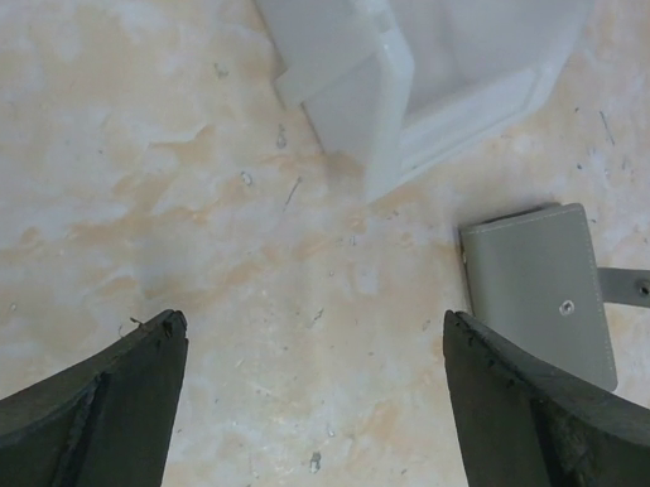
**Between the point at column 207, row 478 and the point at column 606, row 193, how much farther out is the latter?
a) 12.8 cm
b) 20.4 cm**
a

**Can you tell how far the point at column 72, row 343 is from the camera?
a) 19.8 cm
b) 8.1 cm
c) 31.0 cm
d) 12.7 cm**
a

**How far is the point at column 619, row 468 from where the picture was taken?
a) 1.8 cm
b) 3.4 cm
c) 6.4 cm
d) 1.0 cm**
c

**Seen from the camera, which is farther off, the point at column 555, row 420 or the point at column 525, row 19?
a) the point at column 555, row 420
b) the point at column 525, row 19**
b

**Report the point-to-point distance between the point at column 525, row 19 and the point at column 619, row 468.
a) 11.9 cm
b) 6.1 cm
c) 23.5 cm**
c

